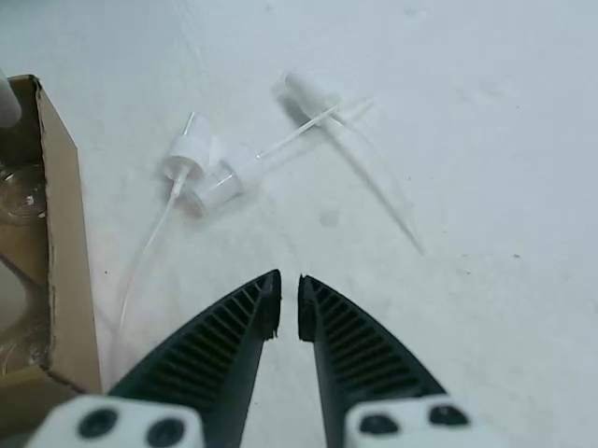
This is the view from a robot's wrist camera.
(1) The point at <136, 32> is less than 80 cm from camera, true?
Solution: Yep.
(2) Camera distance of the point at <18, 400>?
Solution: The image puts the point at <18, 400> at a depth of 14.8 cm.
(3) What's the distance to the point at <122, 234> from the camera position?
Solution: In this image, the depth of the point at <122, 234> is roughly 22.9 cm.
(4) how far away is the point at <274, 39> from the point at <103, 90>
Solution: As the crow flies, the point at <103, 90> to the point at <274, 39> is 13.2 cm.
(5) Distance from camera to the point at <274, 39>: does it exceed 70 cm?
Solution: Nope.
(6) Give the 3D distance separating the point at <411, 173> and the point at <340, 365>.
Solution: The Euclidean distance from the point at <411, 173> to the point at <340, 365> measures 18.7 cm.
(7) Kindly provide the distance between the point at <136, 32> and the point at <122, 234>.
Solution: Straight-line distance, the point at <136, 32> to the point at <122, 234>: 18.7 cm.
